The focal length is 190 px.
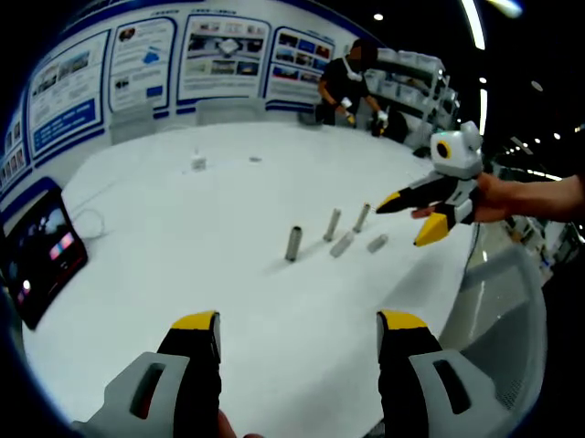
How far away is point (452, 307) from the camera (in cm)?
23.1

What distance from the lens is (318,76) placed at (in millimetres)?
2073

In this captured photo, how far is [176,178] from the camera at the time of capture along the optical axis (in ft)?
1.296

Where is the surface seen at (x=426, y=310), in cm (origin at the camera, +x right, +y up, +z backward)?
(19.9, -13.3, -22.5)

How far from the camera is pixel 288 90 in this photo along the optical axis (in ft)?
6.639

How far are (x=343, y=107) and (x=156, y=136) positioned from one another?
51.22 inches

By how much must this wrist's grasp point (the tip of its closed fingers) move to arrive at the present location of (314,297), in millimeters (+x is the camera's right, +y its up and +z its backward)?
(20, -33, -115)

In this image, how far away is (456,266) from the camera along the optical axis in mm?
314

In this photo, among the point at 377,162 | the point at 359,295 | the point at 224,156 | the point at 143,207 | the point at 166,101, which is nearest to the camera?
the point at 359,295

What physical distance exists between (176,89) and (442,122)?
366.2 centimetres

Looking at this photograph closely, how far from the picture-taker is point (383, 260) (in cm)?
30.0

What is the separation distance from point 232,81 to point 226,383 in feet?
7.569

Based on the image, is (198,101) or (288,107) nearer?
(198,101)

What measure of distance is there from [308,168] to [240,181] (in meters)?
0.214

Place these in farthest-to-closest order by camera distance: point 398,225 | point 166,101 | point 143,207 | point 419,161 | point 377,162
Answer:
point 166,101 > point 419,161 > point 377,162 > point 398,225 > point 143,207

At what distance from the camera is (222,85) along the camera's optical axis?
155.8 cm

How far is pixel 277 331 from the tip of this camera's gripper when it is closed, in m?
0.095

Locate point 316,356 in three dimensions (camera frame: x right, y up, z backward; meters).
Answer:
(0.022, -0.140, -0.170)

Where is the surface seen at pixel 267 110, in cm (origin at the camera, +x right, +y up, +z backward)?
(-34.6, 138.0, -207.0)

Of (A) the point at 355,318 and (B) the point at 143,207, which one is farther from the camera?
(B) the point at 143,207

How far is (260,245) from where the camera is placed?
0.284 meters

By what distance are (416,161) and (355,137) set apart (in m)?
0.455

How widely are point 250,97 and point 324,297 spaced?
7.515 feet

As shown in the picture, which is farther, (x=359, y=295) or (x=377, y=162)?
(x=377, y=162)

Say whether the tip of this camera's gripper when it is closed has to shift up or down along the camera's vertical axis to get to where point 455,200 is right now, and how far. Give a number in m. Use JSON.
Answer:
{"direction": "up", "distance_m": 0.087}

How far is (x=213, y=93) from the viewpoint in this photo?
1568 millimetres

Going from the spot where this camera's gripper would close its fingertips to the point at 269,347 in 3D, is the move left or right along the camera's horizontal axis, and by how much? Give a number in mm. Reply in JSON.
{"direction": "left", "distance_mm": 31}
